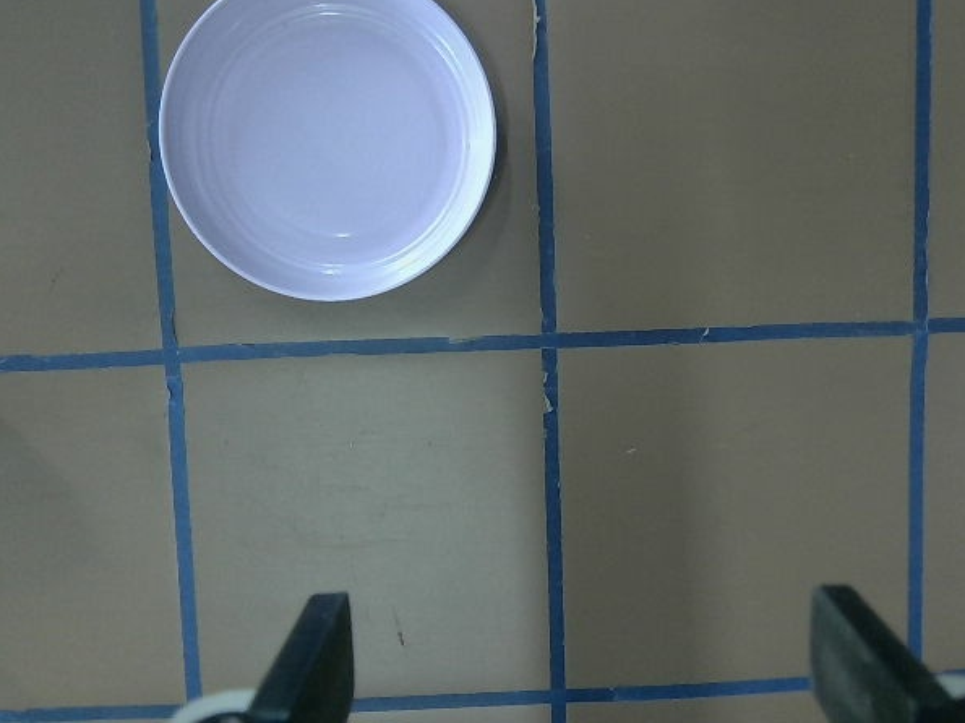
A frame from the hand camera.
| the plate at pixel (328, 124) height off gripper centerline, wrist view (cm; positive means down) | -15.5 |
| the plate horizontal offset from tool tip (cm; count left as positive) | 13.4 |
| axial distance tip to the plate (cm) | 33.1 |
